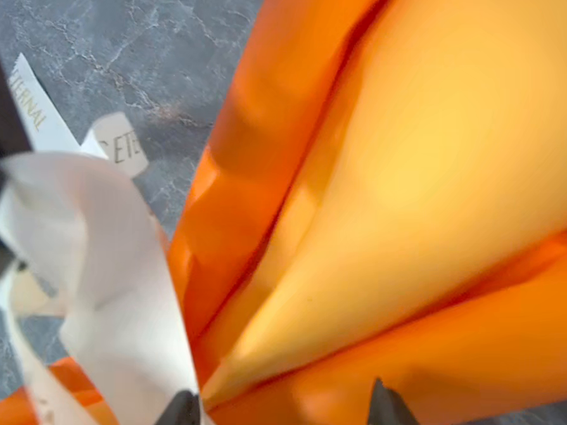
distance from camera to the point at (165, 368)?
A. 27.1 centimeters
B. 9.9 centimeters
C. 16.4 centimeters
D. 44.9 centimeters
B
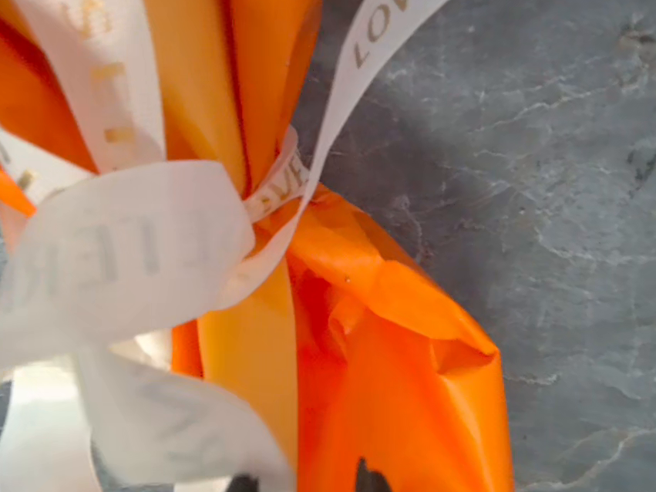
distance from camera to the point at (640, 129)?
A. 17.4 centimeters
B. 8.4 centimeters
A
